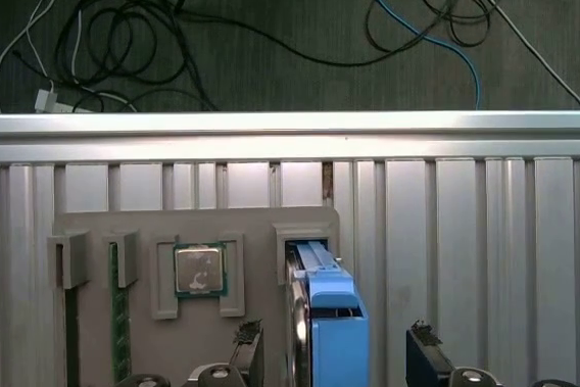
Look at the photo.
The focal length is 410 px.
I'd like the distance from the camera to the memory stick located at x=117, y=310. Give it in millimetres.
approximately 270 mm

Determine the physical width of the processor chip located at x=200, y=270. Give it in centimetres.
approximately 3.5 cm

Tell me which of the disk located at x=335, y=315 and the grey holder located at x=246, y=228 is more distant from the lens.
the grey holder

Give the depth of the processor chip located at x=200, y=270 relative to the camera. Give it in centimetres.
approximately 28.0 cm

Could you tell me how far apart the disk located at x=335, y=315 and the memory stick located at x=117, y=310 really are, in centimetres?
approximately 18.6 cm

